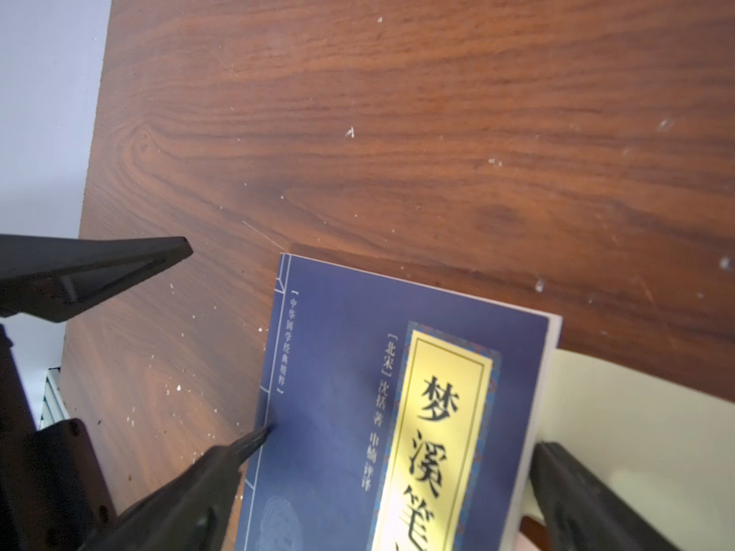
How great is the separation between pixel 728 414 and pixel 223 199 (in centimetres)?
24.8

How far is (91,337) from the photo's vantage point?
36.8 cm

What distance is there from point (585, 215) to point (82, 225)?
583 mm

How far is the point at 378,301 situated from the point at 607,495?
0.083 metres

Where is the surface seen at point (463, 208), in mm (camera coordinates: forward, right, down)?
(117, 36, -23)

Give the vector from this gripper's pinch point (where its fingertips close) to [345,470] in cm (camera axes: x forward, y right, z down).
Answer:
(3.4, -1.0, 2.5)

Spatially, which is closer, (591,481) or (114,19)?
(591,481)

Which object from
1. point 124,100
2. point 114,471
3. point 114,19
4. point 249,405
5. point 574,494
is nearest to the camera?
point 574,494

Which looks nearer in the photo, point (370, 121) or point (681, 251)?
point (681, 251)

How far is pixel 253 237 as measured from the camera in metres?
0.191

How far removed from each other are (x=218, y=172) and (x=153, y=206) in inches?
4.49

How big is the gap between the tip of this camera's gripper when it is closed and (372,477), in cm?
3.5

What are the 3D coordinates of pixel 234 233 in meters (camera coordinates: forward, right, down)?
(0.203, -0.087, -0.026)

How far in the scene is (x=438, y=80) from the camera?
12.6cm

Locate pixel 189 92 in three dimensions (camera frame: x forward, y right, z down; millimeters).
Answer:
(260, -150, -143)

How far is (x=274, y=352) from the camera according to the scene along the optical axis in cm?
16.1

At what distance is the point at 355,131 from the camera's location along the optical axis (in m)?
0.149

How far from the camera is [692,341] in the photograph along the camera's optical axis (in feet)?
0.263

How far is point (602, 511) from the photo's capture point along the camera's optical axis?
6.6cm

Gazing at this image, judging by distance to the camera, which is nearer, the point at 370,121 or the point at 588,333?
the point at 588,333

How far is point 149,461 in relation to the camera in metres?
0.254

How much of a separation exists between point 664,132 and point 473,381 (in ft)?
0.282

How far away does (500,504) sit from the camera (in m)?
0.093

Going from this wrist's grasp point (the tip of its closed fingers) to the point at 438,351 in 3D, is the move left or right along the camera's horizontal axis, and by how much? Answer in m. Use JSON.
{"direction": "right", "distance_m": 0.024}

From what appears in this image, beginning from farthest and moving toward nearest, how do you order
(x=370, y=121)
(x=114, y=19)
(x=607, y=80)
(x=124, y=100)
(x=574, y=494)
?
(x=114, y=19) → (x=124, y=100) → (x=370, y=121) → (x=607, y=80) → (x=574, y=494)

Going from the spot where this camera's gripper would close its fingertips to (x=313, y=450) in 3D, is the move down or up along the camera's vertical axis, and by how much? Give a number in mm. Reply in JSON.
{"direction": "down", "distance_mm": 23}

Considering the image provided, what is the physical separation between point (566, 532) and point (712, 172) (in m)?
0.095
